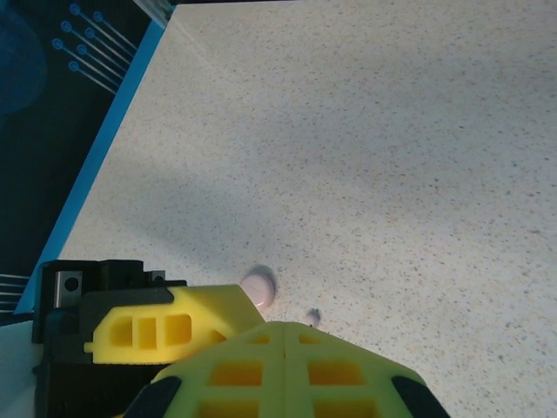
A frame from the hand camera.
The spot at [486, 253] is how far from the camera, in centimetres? 35 centimetres
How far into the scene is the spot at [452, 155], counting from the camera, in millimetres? 392 millimetres
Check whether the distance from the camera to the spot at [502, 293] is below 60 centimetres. Yes
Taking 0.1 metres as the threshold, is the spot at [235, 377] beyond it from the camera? No
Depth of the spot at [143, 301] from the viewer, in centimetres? 12 centimetres
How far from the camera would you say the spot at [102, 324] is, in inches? 5 inches
